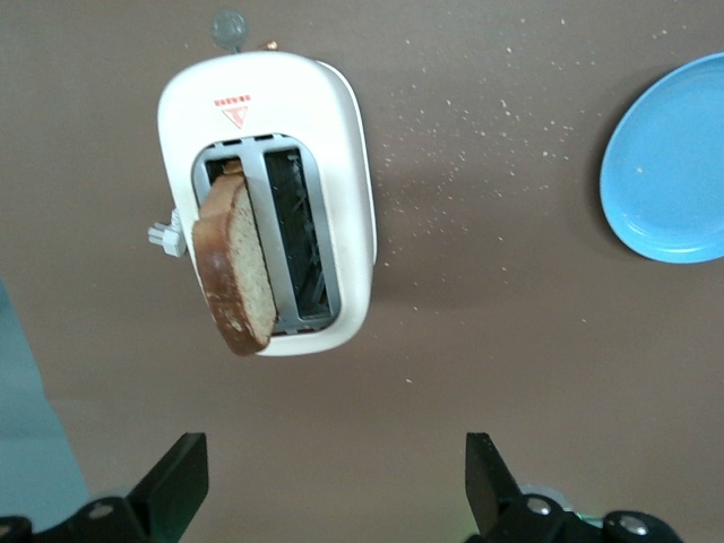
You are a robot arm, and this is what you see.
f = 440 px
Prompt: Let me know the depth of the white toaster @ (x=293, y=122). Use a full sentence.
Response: The distance between the lens and the white toaster @ (x=293, y=122) is 11 in.

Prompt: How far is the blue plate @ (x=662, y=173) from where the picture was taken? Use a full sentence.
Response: The camera is separated from the blue plate @ (x=662, y=173) by 17 in.

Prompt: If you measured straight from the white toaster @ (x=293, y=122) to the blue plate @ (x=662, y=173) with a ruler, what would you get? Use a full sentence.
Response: The actual distance between the white toaster @ (x=293, y=122) and the blue plate @ (x=662, y=173) is close to 15 in.

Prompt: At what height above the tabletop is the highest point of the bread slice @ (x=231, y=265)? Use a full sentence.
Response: Measured up from the tabletop, the highest point of the bread slice @ (x=231, y=265) is at 9 in.

